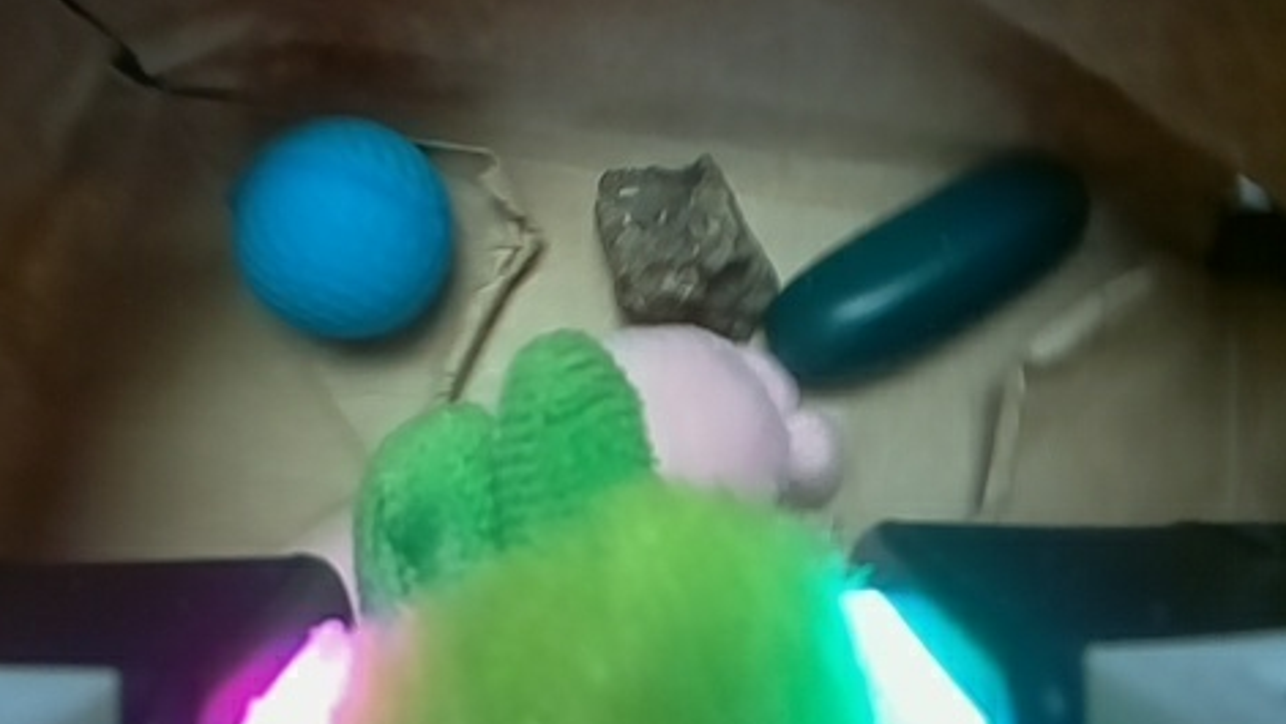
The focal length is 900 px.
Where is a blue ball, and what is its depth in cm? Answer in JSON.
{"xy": [339, 203], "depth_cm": 16.2}
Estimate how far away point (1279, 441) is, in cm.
16.6
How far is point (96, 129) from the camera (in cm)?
19.5
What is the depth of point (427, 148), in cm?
19.9
